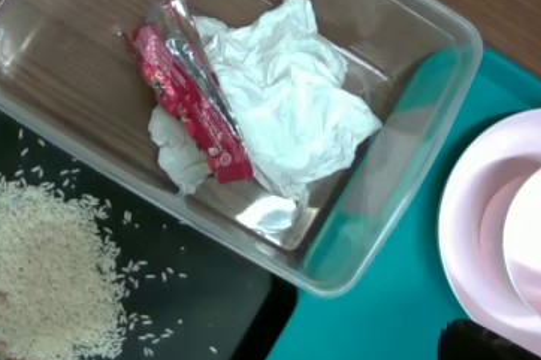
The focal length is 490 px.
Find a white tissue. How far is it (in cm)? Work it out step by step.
Pixel: (305, 121)
Endpoints: (263, 15), (328, 175)
Apparent size = √((328 − 263)² + (175 − 15)²) = 173 px
Real size ≈ 12.3 cm
Distance from the camera = focal length × real size / apparent size = 490 × 12.3 / 173 = 34.8 cm
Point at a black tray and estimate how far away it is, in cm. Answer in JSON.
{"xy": [232, 302], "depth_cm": 36.2}
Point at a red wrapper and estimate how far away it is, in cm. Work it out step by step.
Pixel: (163, 41)
Endpoints: (152, 11), (224, 182)
Apparent size = √((224 − 152)² + (182 − 11)²) = 186 px
Real size ≈ 12.4 cm
Distance from the camera = focal length × real size / apparent size = 490 × 12.4 / 186 = 32.7 cm
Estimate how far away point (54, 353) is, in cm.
35.1
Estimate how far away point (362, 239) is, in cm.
28.8
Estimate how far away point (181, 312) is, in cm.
35.9
